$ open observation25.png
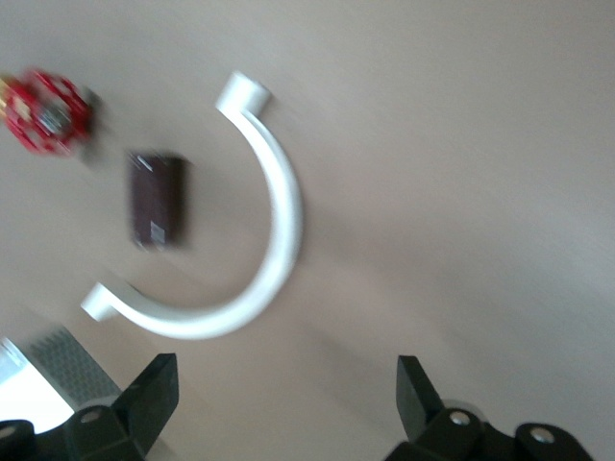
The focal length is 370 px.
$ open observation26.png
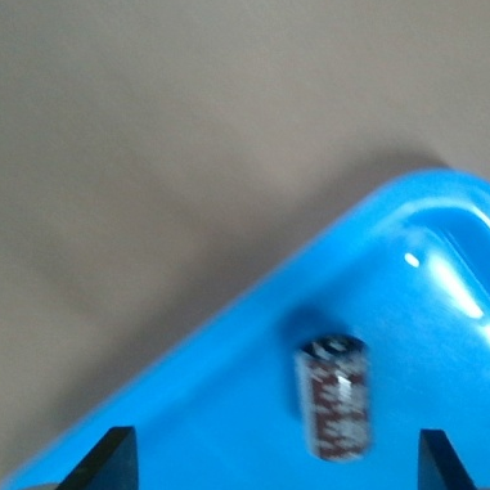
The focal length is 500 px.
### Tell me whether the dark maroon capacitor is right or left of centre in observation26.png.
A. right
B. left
A.

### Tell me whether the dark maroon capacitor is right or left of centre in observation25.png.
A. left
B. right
A.

